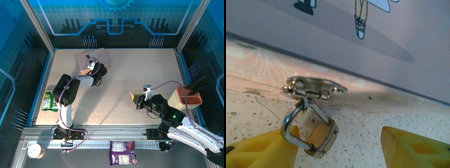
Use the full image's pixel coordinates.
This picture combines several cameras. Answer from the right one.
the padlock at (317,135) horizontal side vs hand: Left.
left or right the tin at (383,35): Right.
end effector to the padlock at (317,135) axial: 6 millimetres.
